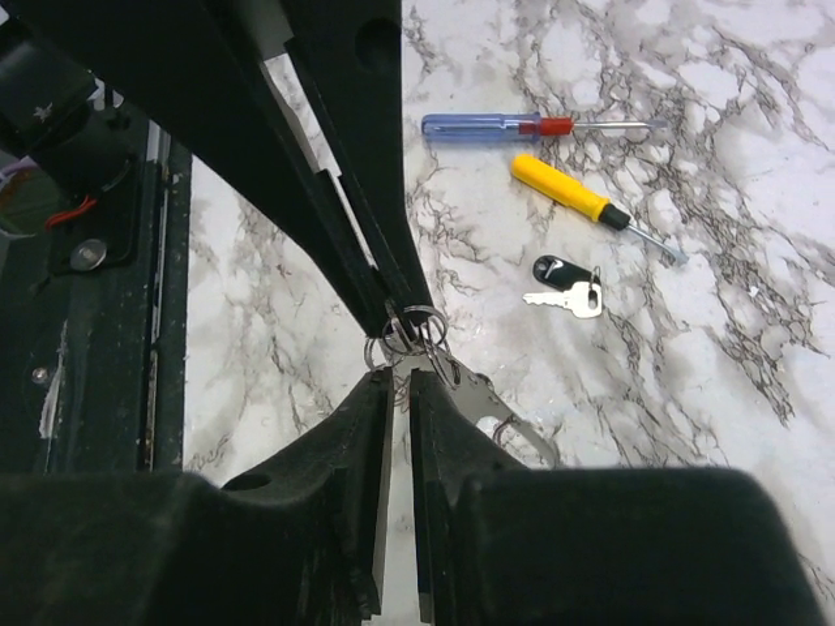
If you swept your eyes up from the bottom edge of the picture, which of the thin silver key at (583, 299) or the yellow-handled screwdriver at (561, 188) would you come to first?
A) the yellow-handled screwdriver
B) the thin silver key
B
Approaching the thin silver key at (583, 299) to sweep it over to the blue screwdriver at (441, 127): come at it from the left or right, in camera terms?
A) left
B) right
B
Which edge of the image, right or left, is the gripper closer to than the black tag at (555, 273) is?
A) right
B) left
B
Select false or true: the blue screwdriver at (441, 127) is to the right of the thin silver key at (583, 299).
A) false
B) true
A
